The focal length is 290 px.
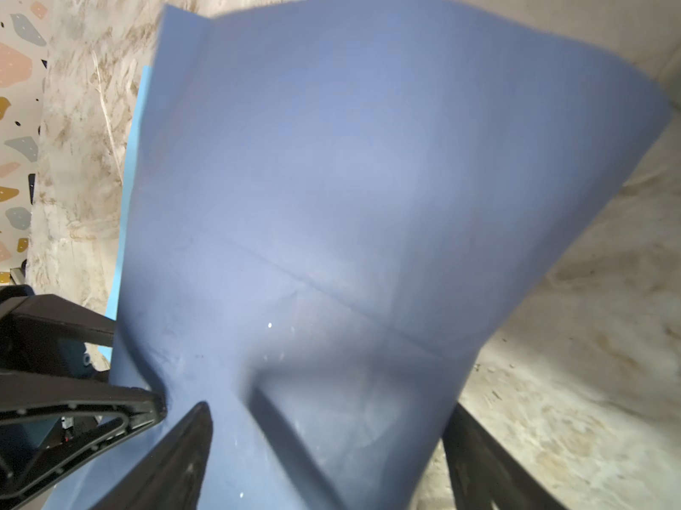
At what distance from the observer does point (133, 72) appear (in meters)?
0.273

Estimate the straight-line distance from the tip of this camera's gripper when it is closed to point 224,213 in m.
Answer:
0.071

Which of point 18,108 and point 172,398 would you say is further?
point 18,108

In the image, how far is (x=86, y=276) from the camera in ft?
1.099

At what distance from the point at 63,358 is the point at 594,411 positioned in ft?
0.800

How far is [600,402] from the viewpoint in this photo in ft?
0.376

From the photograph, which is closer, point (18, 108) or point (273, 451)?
point (273, 451)

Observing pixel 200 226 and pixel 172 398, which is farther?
pixel 172 398

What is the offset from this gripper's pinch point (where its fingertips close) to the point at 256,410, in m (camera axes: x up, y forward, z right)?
(-0.003, 0.009, -0.025)

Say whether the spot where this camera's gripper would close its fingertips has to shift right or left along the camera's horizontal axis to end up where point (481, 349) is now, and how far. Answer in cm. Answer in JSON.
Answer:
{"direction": "right", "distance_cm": 6.9}

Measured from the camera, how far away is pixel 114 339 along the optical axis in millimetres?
141

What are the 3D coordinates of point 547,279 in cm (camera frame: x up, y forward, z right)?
(-0.9, 12.1, 8.4)

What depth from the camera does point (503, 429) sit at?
13.0cm

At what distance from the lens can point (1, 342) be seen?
12.6 cm

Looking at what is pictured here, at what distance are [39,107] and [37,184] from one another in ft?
0.425

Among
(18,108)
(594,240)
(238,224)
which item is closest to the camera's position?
(238,224)

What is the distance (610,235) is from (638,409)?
0.060m

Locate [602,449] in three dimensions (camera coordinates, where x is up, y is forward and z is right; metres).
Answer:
(-0.070, 0.115, 0.100)

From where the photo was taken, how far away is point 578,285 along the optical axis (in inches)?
4.61

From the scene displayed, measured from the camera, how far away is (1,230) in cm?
46.0

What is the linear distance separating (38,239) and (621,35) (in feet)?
2.135

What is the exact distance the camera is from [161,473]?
6.4 centimetres

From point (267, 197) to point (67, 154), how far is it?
442mm

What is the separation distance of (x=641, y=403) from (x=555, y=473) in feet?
0.135

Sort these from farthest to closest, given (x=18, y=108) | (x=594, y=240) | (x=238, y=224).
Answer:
(x=18, y=108), (x=594, y=240), (x=238, y=224)

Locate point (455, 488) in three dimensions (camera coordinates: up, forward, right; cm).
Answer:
(-6.5, 8.7, 3.4)

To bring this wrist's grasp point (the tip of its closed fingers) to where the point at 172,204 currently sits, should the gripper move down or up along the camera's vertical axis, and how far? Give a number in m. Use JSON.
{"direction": "up", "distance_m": 0.068}
